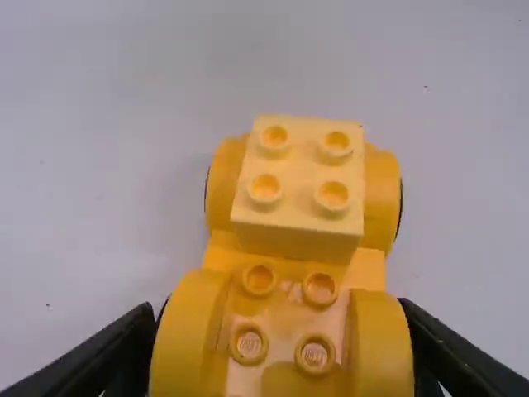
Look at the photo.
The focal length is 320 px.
TCP centering move for the yellow block at pixel 298,207: 0.2 inches to the right, 1.4 inches up.
